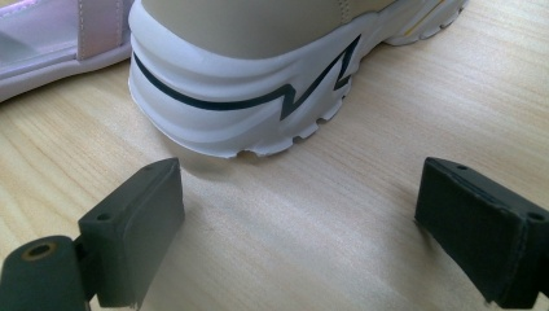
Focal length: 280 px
Query: Give me the difference in range between the surface at [30, 117] and the surface at [279, 231], the first being farther.
Result: From the camera, the surface at [30, 117] is more distant than the surface at [279, 231] by 25mm.
Query: Depth comparison between the surface at [426, 52] and the surface at [95, 231]: which is farther?
Result: Out of the surface at [426, 52] and the surface at [95, 231], the one further from the camera is the surface at [426, 52].
Query: Compared with the surface at [317, 75], is the surface at [368, 119] farther from the camera? Reply YES or NO.
Result: YES
Query: Check whether the distance from the camera to the surface at [231, 36] exceeds 200mm. Reply YES or NO.
Result: NO
